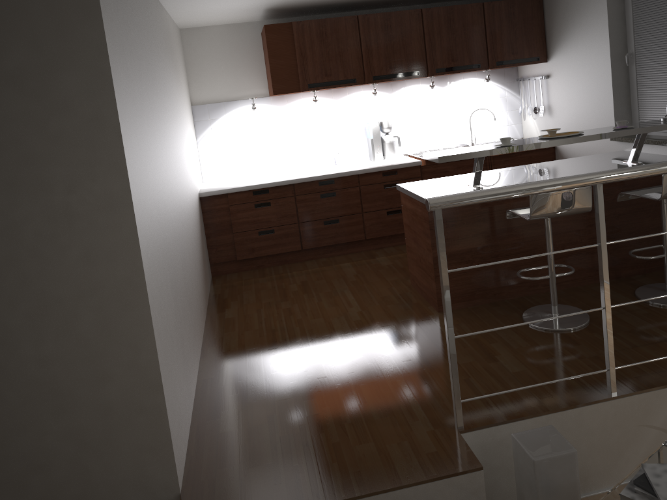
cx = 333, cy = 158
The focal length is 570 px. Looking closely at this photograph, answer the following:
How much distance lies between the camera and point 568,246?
155 inches

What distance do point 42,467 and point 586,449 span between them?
2345mm

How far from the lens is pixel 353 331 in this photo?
3702 millimetres

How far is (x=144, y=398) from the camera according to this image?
7.44 feet

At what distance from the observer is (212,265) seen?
17.3ft

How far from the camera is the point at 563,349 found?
10.2 feet

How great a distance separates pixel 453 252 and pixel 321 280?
1395 mm

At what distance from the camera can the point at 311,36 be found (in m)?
5.19

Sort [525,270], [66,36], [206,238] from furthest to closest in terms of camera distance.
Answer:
[206,238] > [525,270] > [66,36]

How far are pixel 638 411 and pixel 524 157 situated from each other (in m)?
3.27

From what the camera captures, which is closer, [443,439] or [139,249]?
[139,249]

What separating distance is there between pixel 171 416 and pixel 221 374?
979 mm

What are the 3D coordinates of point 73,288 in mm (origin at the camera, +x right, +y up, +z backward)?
(-996, -495, -2184)

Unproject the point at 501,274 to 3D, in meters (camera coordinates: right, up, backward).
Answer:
(1.14, -0.79, -3.88)

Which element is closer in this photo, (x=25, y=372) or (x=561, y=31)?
(x=25, y=372)

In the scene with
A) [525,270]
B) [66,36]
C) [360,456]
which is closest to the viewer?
[66,36]

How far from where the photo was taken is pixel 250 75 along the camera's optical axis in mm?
5770

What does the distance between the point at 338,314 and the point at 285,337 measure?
449 millimetres

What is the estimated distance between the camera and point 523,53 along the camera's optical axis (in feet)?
18.2

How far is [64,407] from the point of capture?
7.28 ft

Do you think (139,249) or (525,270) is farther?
(525,270)

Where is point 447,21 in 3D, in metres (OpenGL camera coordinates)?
(1.07, 1.30, -5.39)

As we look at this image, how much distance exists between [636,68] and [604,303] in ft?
8.95
